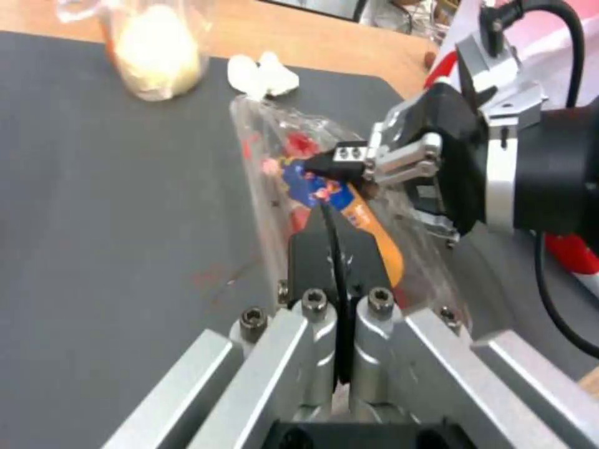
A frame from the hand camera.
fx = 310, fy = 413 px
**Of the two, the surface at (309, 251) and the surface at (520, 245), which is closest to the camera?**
the surface at (309, 251)

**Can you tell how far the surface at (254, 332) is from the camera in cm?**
9.1 centimeters

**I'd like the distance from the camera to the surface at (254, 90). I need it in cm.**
32.7 centimeters

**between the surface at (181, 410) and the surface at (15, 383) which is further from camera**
the surface at (15, 383)

